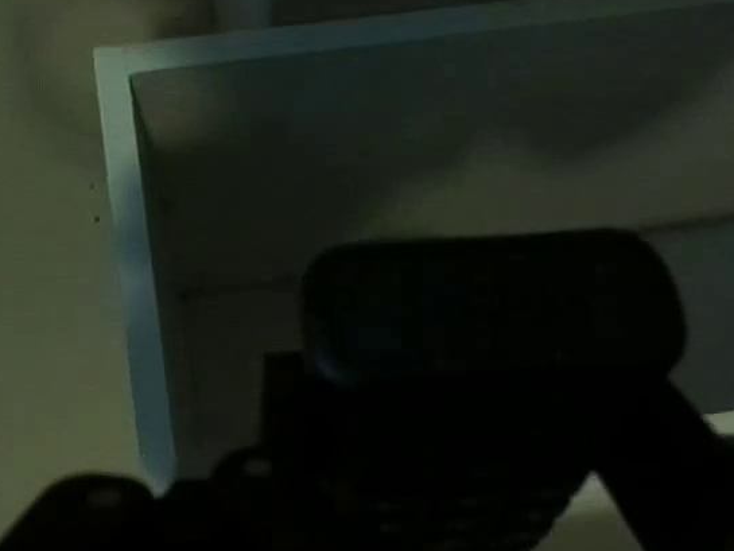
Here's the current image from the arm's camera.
[request] Please give distance of the black remote at column 493, row 307 from pixel column 364, row 325.
[reply] About 1.7 centimeters.
[request] please estimate depth for the black remote at column 493, row 307
[reply] About 13.2 centimeters.
[request] farther from camera: pixel column 465, row 135 or pixel column 422, row 77?
[reply] Pixel column 465, row 135.
[request] Which is further into the scene, pixel column 158, row 124 or pixel column 364, row 325?
[reply] Pixel column 158, row 124.
[request] how far is it pixel column 385, row 8 to pixel column 140, row 175
[reply] About 12.2 centimeters.
[request] Could you tell me how far apart pixel column 120, row 78 and pixel column 158, row 124 really are?
[reply] About 5.4 centimeters.
[request] How far off is pixel column 120, row 78 from whoever took this picture?
[reply] About 39.4 centimeters.
[request] What is the distance between the camera and pixel column 140, row 175?
[reply] About 38.5 centimeters.
